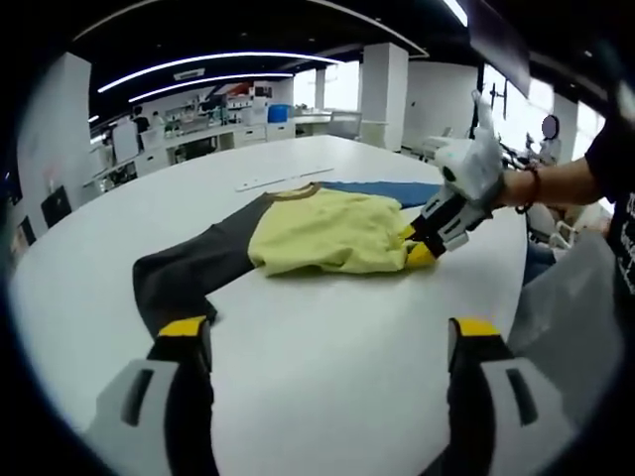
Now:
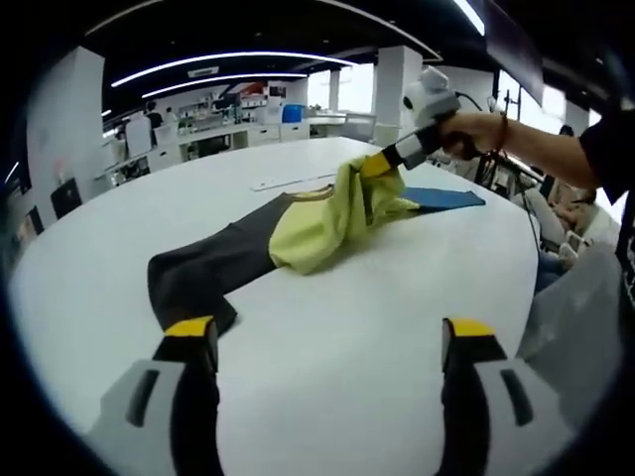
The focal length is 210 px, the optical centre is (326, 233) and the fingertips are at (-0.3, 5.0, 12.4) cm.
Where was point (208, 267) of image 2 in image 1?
[191, 269]
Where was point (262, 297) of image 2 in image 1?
[243, 296]
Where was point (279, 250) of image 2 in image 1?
[259, 250]
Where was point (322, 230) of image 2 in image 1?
[303, 229]
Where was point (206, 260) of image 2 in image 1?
[189, 262]
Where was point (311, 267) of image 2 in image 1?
[291, 266]
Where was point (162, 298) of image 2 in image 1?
[147, 300]
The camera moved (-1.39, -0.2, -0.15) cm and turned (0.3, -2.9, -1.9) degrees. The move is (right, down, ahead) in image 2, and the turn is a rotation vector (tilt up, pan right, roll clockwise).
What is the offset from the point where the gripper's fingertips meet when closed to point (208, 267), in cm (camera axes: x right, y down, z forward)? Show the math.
Same point in image 1: (191, 269)
Lens distortion: too large to triangulate
Estimated depth ≈ 25.4 cm
Right of the camera ≈ -16.3 cm
Down from the camera ≈ 4.7 cm
Offset = (right, down, depth) - fingertips = (-16.3, 4.7, 25.4) - (-0.3, 5.0, 12.4) = (-16.0, -0.3, 13.0) cm
Between the fingers? no
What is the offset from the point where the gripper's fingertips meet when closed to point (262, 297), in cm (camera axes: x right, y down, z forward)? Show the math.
Same point in image 1: (243, 296)
Lens distortion: small
Corrected for the turn = (243, 296) rotated by (-0.3, 2.9, 1.9) degrees = (253, 293)
Disparity in x = 253 - 262 = -9 px, too small to triangulate
Estimated depth ≈ 23.1 cm
Right of the camera ≈ -7.6 cm
Down from the camera ≈ 7.5 cm
Offset = (right, down, depth) - fingertips = (-7.6, 7.5, 23.1) - (-0.3, 5.0, 12.4) = (-7.3, 2.5, 10.7) cm
Between the fingers? no
